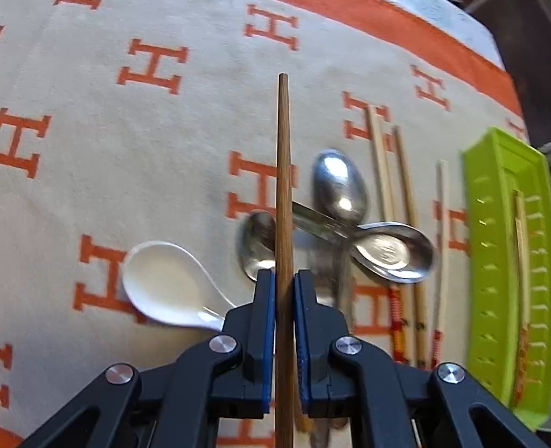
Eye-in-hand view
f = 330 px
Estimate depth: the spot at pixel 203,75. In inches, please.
About 8.6 inches.

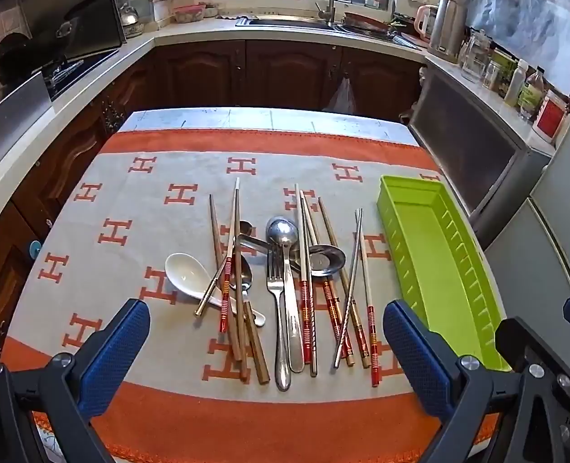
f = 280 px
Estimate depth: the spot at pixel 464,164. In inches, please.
About 30.3 inches.

